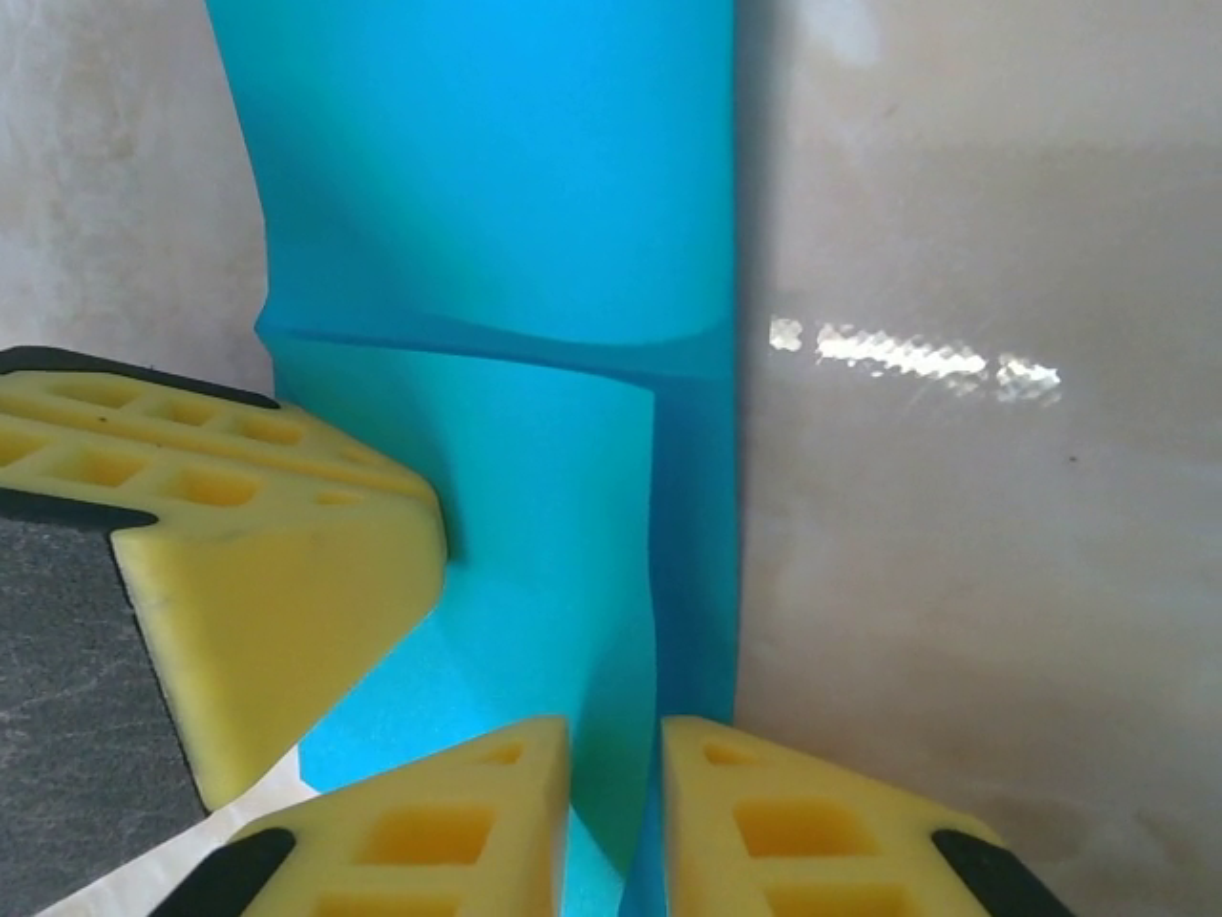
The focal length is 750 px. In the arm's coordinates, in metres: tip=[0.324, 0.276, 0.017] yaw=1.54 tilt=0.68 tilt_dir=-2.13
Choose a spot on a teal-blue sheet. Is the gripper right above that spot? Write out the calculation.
Teal-blue sheet: at (493, 180)
Where the gripper would land: (633, 737)
Error right in the image ≈ -0.019 m
Error up in the image ≈ 0.070 m
Image right, in the arm's axes = (cos(yaw), sin(yaw)) = (cos(1.54), sin(1.54)) = (0.031, 1.000)
Image up, in the arm's axes = (-sin(yaw), cos(yaw)) = (-1.000, 0.031)
Move = error right × image right + error up × image up = -0.019 × (0.031, 1.000) + 0.070 × (-1.000, 0.031) = (-0.071, -0.017) m
New position = tip + move = (0.324, 0.276) + (-0.071, -0.017) = (0.253, 0.259) m
Length of the move = √((-0.071)² + (-0.017)²) = 0.073 m
Lined up (within 0.02 m)? 0.073 ≥ 0.02, so no
